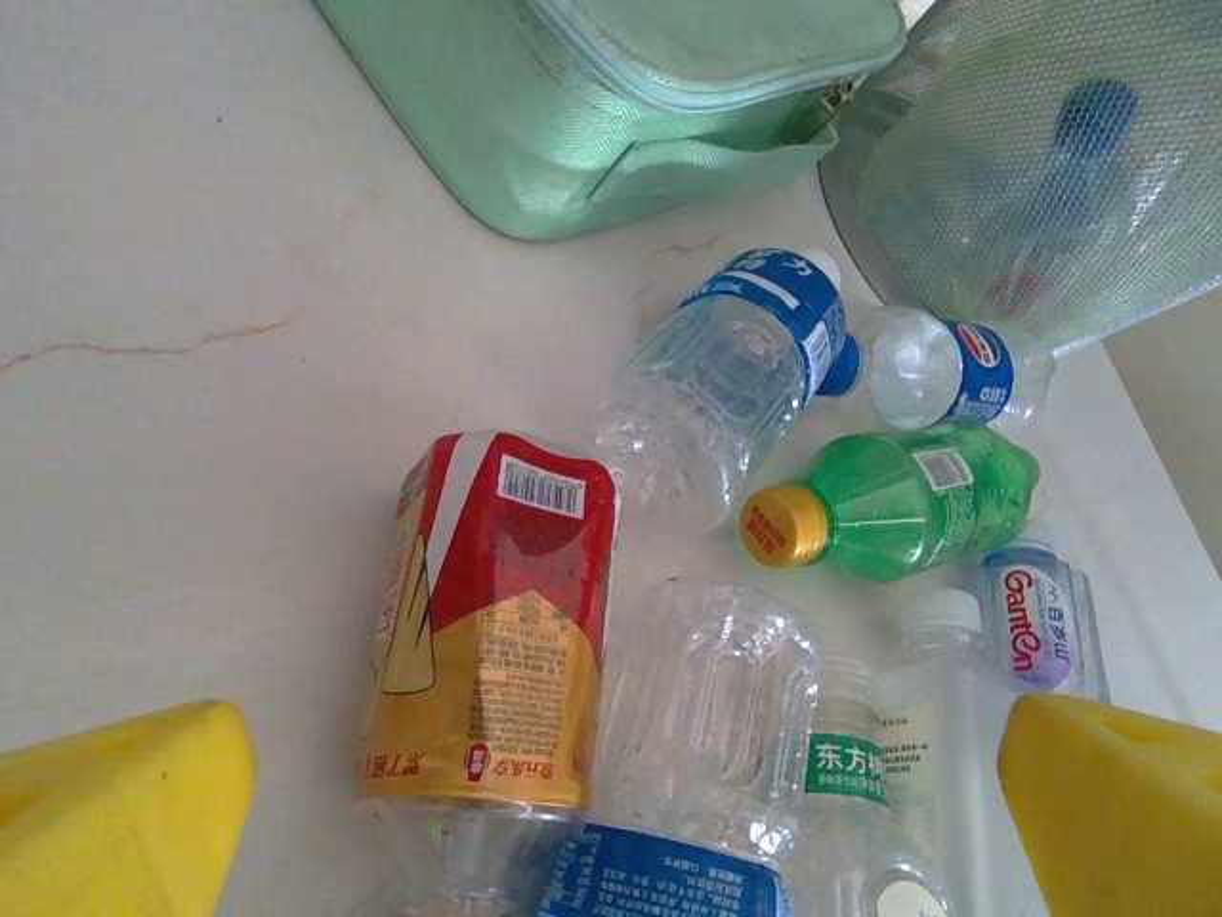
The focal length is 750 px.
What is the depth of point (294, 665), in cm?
20.1
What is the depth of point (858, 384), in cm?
35.0
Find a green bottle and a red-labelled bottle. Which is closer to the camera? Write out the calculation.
Green bottle: pixel (898, 507), depth ≈ 28.2 cm
Red-labelled bottle: pixel (501, 612), depth ≈ 17.6 cm
Compare the depths: 17.6 < 28.2
Answer: red-labelled bottle
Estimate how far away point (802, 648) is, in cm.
22.0
